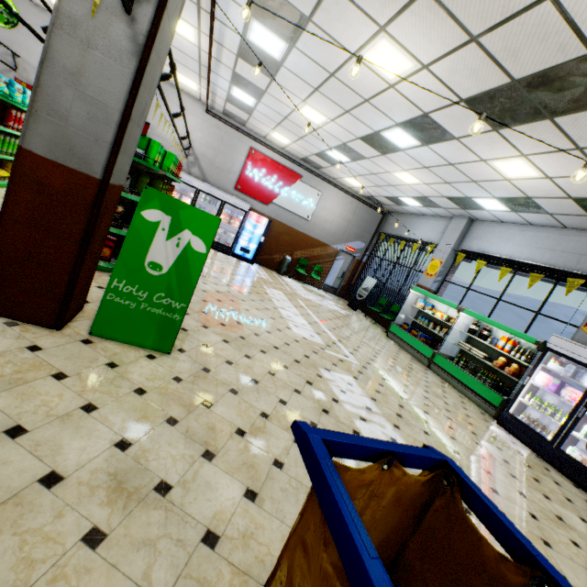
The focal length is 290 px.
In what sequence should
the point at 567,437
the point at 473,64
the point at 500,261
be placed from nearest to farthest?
the point at 473,64, the point at 567,437, the point at 500,261

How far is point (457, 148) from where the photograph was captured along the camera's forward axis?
6305 mm

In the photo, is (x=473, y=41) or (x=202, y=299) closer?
(x=473, y=41)

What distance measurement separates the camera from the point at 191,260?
3.38 m

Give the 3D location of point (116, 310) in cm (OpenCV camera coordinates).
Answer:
(-191, 18, 318)

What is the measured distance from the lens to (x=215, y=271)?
8469mm

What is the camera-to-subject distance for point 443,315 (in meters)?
9.27

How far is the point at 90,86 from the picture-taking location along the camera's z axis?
246 centimetres

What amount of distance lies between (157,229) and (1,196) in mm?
5880

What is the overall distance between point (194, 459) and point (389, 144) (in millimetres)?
8078

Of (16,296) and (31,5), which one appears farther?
(31,5)

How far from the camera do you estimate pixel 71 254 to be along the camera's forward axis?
2.79 m

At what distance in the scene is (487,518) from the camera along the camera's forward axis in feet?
3.48

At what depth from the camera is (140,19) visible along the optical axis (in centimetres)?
242

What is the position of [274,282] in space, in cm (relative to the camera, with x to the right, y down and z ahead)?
(-71, -40, 1109)

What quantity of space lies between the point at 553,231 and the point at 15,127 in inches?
536

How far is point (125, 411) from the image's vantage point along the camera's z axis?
2.38 meters

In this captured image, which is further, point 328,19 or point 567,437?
point 567,437

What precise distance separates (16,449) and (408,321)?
11.0 m

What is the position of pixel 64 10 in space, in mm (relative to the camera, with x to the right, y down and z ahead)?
(-1780, -2201, 2283)

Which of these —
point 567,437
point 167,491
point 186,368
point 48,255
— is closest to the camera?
point 167,491

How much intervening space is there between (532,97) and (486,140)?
1.47m

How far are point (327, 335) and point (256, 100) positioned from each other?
7.18 meters
